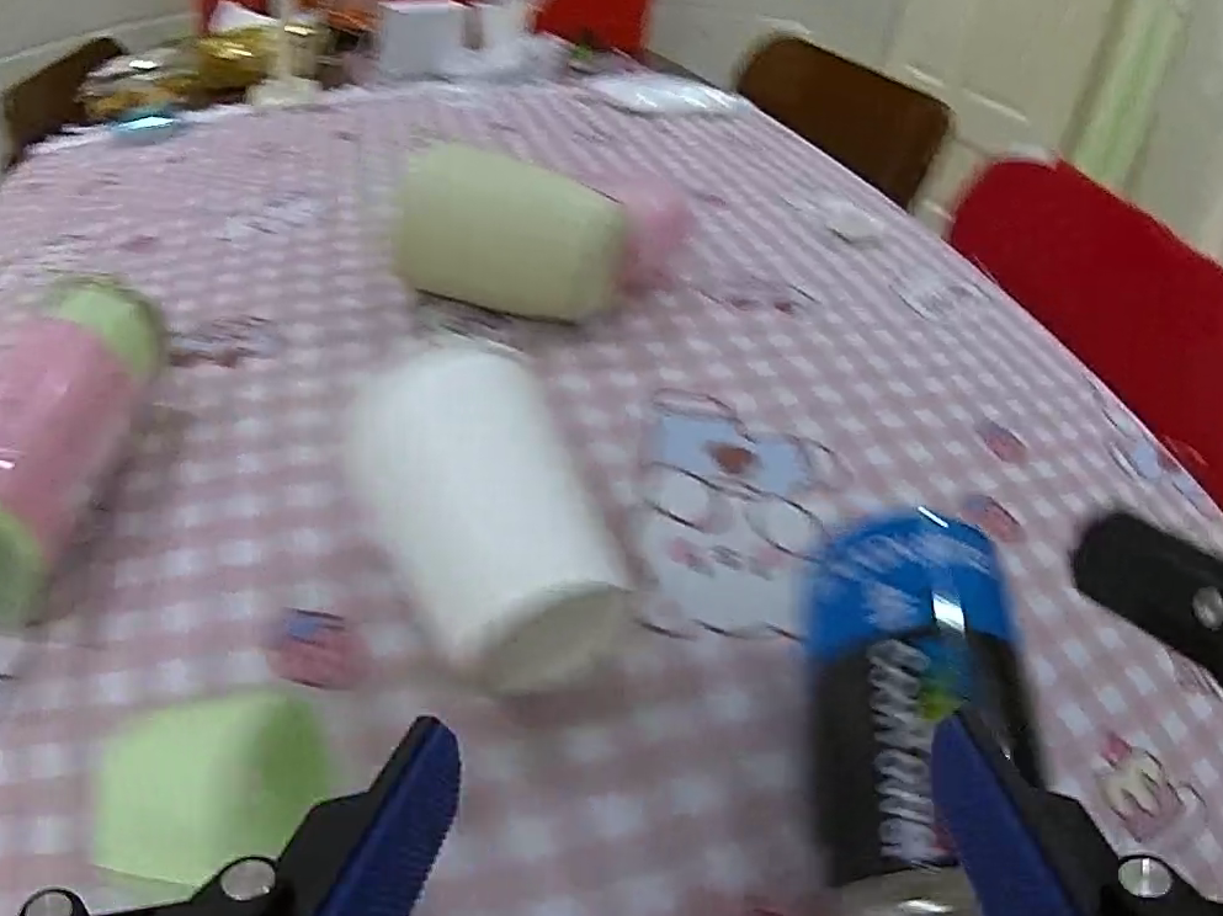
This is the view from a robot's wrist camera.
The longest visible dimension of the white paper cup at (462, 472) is 107 millimeters.
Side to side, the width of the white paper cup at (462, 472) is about 57 millimeters.
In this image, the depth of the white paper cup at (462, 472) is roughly 197 millimeters.
